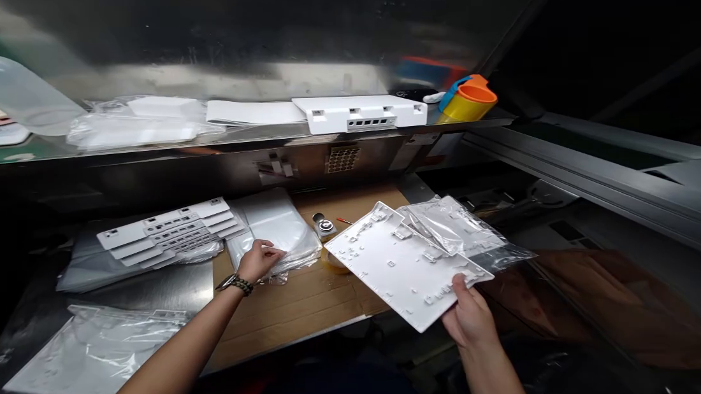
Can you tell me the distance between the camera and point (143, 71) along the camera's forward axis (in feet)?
0.92

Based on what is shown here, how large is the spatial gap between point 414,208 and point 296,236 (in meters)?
0.37

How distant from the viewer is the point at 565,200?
0.61 m

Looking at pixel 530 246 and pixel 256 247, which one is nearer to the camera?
pixel 256 247

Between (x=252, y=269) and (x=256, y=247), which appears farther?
(x=256, y=247)

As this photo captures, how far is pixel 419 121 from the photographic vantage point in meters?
0.38

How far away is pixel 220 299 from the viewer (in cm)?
33.4

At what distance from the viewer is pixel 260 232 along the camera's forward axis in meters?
0.55

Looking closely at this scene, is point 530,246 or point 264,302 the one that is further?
point 530,246

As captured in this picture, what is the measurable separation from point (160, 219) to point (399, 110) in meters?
0.57

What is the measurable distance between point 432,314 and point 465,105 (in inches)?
19.83

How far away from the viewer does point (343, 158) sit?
2.031ft

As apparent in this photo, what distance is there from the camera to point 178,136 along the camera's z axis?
271 mm

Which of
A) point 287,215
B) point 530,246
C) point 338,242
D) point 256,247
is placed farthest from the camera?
point 530,246

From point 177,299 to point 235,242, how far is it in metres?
0.20

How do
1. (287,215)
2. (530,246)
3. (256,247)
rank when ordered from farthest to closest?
(530,246) > (287,215) > (256,247)

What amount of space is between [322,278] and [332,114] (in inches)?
20.14

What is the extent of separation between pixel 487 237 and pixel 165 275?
0.86 metres

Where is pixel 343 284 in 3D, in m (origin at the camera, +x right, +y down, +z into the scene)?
(-0.019, 0.308, 0.530)

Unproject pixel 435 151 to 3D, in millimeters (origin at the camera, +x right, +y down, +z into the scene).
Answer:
(397, -284, 953)

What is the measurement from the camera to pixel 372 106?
34.2 centimetres

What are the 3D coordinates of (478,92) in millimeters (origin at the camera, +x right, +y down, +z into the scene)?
(253, -274, 407)

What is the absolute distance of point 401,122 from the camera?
0.37 meters
